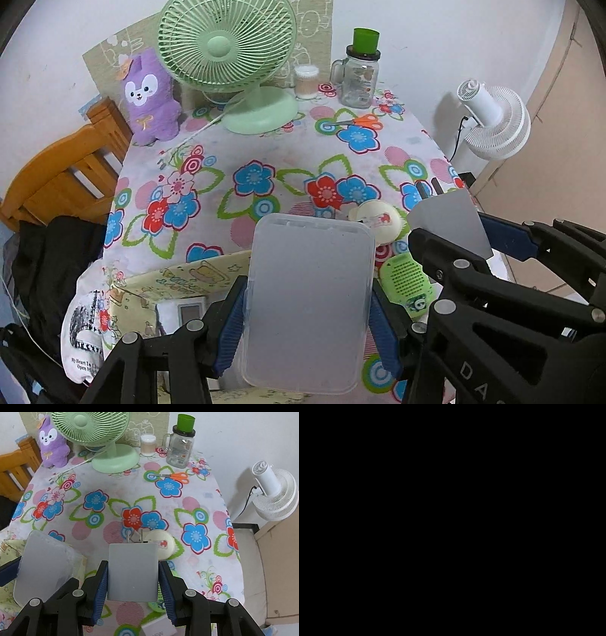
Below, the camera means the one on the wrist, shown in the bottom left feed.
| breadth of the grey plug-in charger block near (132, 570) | 0.037m |
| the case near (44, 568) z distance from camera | 0.110m |
